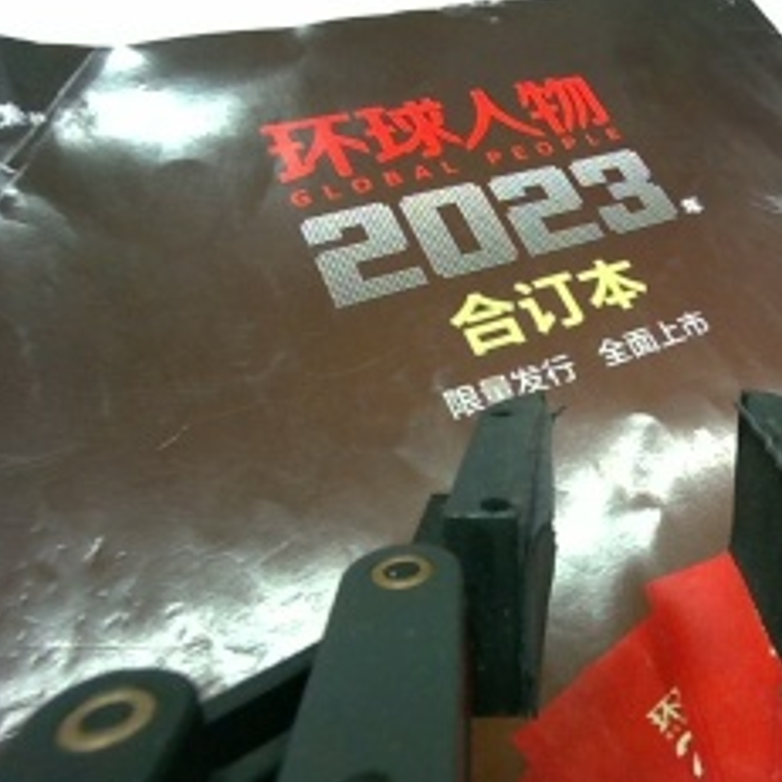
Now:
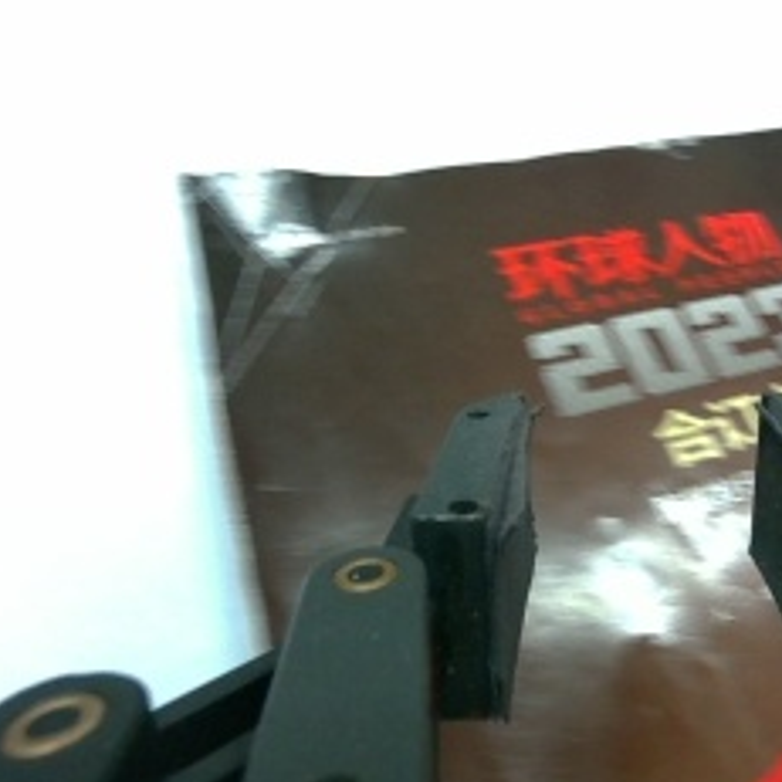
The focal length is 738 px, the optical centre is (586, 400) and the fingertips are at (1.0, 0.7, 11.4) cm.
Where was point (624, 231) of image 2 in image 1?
[420, 102]
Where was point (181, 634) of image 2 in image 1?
out of view
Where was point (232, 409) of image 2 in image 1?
out of view
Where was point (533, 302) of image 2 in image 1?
[307, 183]
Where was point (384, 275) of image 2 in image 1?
[117, 158]
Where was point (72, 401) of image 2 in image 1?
out of view
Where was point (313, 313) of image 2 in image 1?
[14, 202]
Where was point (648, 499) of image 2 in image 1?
[441, 392]
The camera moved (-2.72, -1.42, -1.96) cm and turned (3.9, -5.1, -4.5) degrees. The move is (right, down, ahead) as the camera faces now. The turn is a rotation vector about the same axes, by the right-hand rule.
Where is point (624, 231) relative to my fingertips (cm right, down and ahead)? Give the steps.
Match in image 1: (420, 102)
Lens distortion: small
Corrected for the turn = (420, 102) rotated by (-3.9, 5.1, 4.5) degrees = (512, 154)
Parallax in x = 512 - 624 = -112 px
Pixels from centre = 512 - 586 = -74 px
Depth = (focal length · move right - pixels from centre · move ahead) / parallax = (738 · (-2.72) - (-74) · (-1.96)) / (-112) = (-2007.36 - 145.04) / (-112) = -2152.4 / (-112) = 19.2 cm
Right of the camera = (x - centre x) · depth / focal length = (624 - 586) · 19.2 / 738 = 1.0 cm
Down from the camera = (y - centre y) · depth / focal length = (231 - 400) · 19.2 / 738 = -4.4 cm
From the fingertips = (right, down, depth) - fingertips = (1.0, -4.4, 19.2) - (1.0, 0.7, 11.4) = (0.0, -5.1, 7.8) cm
If I closed now, would that point be between the fingertips? no
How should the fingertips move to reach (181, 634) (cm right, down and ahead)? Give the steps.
Match in image 1: out of view, so can't triangulate
Depth ≈ 12.5 cm
Right of the camera = (x - centre x) · depth / focal length = (181 - 586) · 12.5 / 738 = -6.9 cm
Down from the camera = (y - centre y) · depth / focal length = (634 - 400) · 12.5 / 738 = 4.0 cm
From the fingertips = (right, down, depth) - fingertips = (-6.9, 4.0, 12.5) - (1.0, 0.7, 11.4) = (-7.9, 3.3, 1.1) cm
If I closed now, would that point be between the fingertips? no
